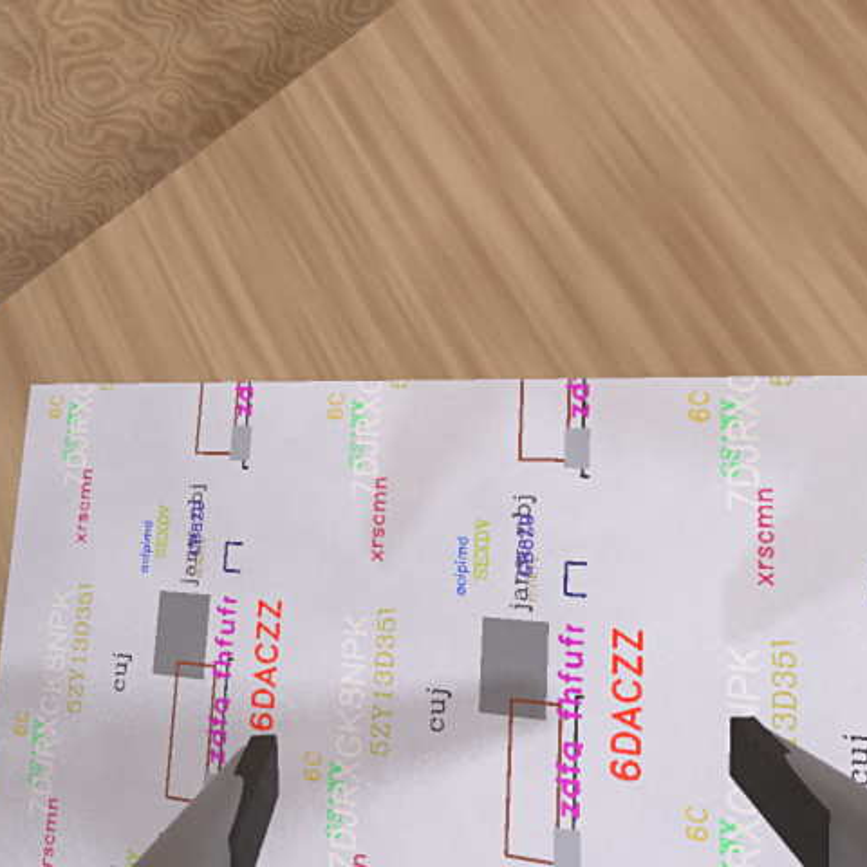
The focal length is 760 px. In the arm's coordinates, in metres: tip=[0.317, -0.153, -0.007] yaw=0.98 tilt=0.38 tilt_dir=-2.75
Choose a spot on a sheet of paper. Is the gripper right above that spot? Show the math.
Sheet of paper: at (508, 613)
Going straight down, the gripper lands at: (544, 703)
Error right in the picture ≈ -0.009 m
Error up in the picture ≈ 0.022 m
Picture right, in the arm's axes = (cos(yaw), sin(yaw)) = (cos(0.98), sin(0.98)) = (0.557, 0.830)
Picture up, in the arm's axes = (-sin(yaw), cos(yaw)) = (-0.830, 0.557)
Move = error right * picture right + error up * picture up = -0.009 * (0.557, 0.830) + 0.022 * (-0.830, 0.557) = (-0.023, 0.005) m
New position = tip + move = (0.317, -0.153) + (-0.023, 0.005) = (0.294, -0.148) m
Distance to move = sqrt((-0.023)^2 + 0.005^2) = 0.024 m
Lined up (within 0.02 m)? 0.024 >= 0.02, so no
